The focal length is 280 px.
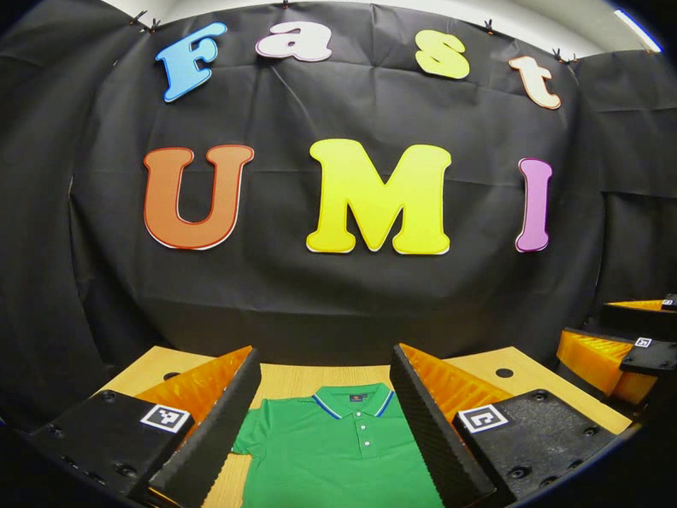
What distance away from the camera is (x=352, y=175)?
1.916 ft

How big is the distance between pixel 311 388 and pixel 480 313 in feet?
1.55

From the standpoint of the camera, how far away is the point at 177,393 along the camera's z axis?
0.275 feet

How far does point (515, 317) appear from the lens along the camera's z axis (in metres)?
0.65

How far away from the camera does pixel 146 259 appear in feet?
1.86

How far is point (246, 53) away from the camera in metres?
0.55

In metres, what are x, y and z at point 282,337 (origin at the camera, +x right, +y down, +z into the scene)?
(-0.132, 0.228, 0.617)

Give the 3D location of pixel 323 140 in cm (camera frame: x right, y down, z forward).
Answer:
(-3.3, -29.4, 57.7)

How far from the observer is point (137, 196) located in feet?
1.81

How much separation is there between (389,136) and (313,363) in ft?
2.15

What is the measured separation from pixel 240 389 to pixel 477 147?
2.466 feet

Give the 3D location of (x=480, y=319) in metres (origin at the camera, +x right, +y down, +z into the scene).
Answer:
(0.379, 0.202, 0.642)

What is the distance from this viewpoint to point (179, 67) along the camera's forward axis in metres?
0.53

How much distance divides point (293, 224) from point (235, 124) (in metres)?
0.32

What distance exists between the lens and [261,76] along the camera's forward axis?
55.8 centimetres

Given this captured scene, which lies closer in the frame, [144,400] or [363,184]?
[144,400]

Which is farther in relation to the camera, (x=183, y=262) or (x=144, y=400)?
(x=183, y=262)

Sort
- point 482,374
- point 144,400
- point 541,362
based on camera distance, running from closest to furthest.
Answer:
point 144,400 → point 482,374 → point 541,362

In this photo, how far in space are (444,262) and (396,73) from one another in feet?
1.92

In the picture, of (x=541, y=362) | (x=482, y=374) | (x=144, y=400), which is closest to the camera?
(x=144, y=400)

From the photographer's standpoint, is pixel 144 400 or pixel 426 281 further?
pixel 426 281

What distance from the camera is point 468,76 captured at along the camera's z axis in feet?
1.96

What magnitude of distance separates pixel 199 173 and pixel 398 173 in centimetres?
47.0
